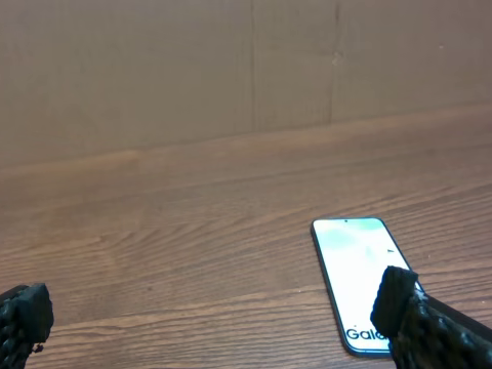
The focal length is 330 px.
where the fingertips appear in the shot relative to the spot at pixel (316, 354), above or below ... above
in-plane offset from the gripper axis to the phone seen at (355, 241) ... right by 15.8 centimetres, down by 13.0 centimetres
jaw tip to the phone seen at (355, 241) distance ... 29.4 centimetres
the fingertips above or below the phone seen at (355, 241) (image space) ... below
